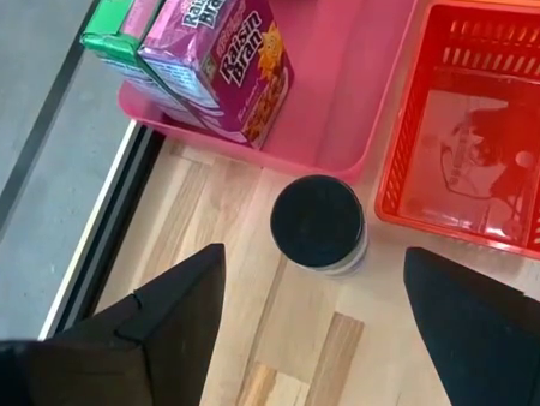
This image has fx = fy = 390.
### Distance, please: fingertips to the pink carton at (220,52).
6.0 inches.

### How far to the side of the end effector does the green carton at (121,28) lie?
Left 4.0 inches.

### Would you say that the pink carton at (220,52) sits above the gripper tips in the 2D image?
Yes.

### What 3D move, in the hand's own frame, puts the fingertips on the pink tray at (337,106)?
Right 1.4 inches / up 0.6 inches / forward 8.8 inches.

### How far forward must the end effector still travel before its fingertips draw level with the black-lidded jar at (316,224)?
2.8 inches.

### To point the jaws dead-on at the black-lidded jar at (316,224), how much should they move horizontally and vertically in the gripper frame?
Right 0.2 inches / down 0.8 inches.

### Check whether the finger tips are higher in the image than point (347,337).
Yes.

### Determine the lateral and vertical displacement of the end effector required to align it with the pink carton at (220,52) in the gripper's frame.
Left 1.8 inches / up 2.2 inches.

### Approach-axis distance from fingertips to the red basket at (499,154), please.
6.8 inches.

